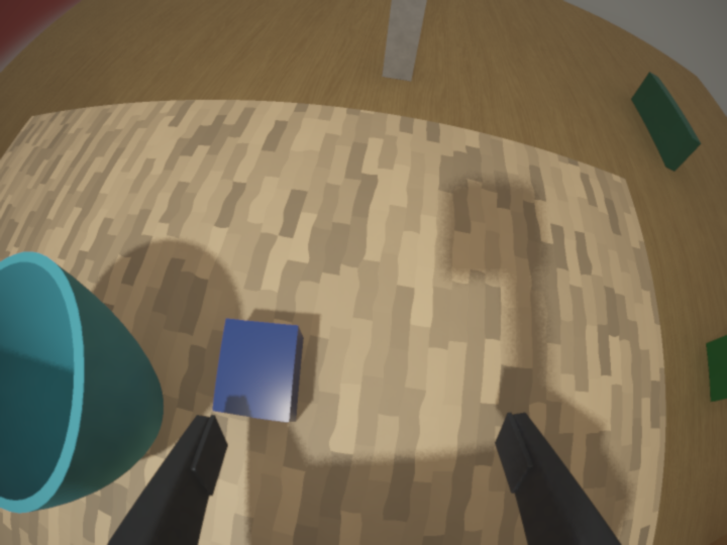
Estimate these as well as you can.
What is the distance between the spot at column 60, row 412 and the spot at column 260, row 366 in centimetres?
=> 12
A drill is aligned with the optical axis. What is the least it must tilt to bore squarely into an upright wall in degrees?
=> 65
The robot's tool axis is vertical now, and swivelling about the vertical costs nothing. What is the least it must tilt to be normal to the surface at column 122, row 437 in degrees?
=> 83
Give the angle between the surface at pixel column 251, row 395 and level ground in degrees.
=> 0
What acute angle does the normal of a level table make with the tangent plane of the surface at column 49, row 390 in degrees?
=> 17
